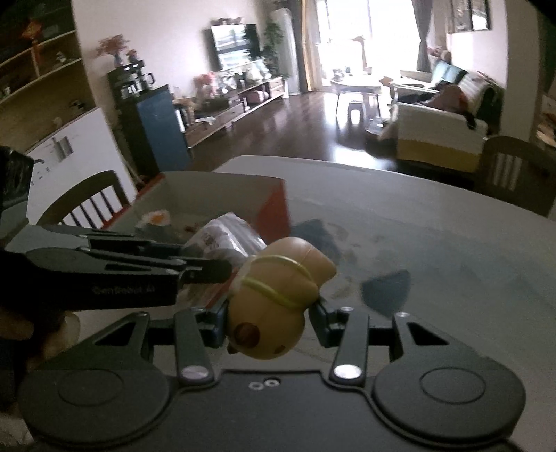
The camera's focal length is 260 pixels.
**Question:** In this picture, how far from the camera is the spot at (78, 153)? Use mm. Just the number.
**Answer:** 1397

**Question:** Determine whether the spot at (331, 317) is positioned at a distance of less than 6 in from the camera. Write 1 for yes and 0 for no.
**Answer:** 1

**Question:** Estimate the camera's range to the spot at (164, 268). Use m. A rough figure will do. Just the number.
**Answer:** 0.14

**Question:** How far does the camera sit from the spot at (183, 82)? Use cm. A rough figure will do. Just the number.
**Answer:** 246

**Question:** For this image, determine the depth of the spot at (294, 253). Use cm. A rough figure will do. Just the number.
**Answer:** 12

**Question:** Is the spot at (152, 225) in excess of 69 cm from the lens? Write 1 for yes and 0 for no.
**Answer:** 0

